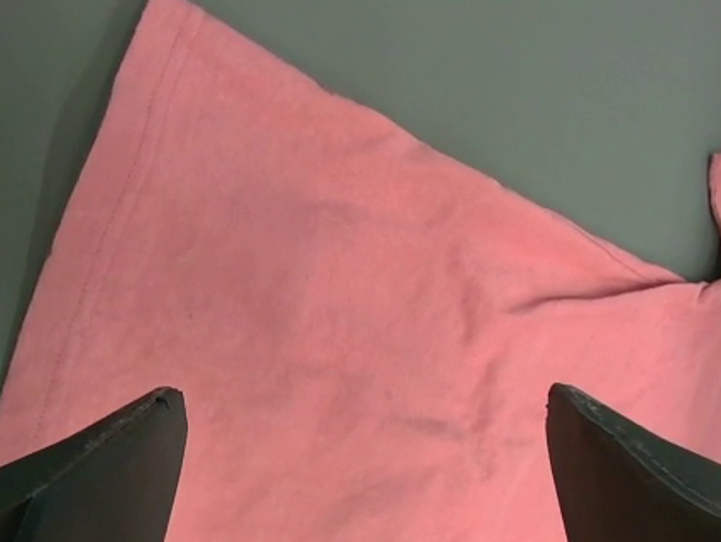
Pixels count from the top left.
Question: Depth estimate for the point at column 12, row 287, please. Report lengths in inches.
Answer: 8.8 inches

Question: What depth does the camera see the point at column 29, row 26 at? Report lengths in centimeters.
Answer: 22.9 centimeters

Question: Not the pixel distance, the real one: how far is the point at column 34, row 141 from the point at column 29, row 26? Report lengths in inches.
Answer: 1.5 inches

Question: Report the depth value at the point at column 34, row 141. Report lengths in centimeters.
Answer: 22.9 centimeters

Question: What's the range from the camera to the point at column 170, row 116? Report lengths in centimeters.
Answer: 25.3 centimeters

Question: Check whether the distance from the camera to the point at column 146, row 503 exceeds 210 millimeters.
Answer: Nope

